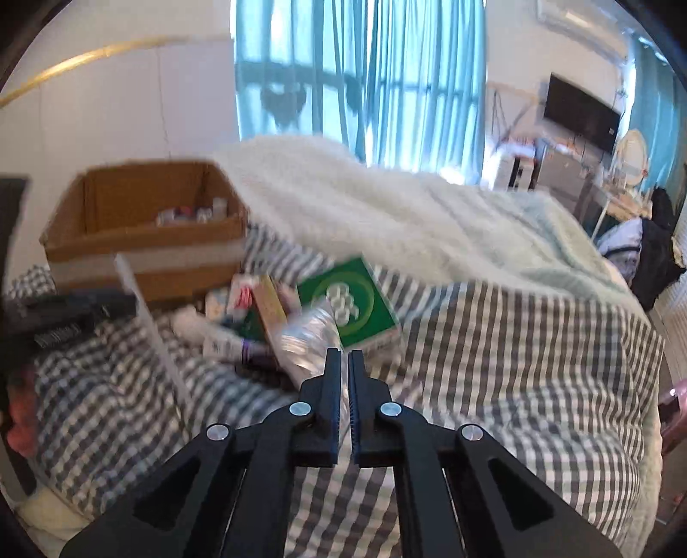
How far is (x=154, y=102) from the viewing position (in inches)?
19.14

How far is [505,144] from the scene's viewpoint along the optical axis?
1475mm

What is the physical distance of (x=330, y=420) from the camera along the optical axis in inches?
2.98

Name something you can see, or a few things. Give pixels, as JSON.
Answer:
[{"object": "blue blister pack", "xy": [309, 339]}]

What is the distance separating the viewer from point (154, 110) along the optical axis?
503 millimetres

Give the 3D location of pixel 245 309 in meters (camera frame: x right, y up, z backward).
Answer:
(-0.127, -0.028, -0.327)

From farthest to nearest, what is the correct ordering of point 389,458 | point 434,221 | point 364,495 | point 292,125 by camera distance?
point 292,125 → point 434,221 → point 364,495 → point 389,458

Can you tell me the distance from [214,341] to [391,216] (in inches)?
15.86

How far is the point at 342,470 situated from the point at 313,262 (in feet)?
0.910

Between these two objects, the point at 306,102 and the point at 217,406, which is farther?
the point at 306,102

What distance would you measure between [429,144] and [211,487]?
2.512 metres

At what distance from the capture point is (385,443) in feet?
0.218

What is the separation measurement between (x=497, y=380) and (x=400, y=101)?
241.6 cm

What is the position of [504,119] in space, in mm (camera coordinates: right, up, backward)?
(1297, 1359, -1516)

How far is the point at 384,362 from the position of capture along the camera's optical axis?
0.907 ft

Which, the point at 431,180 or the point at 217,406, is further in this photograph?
the point at 431,180

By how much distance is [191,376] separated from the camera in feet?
0.810

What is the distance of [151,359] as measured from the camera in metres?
0.251
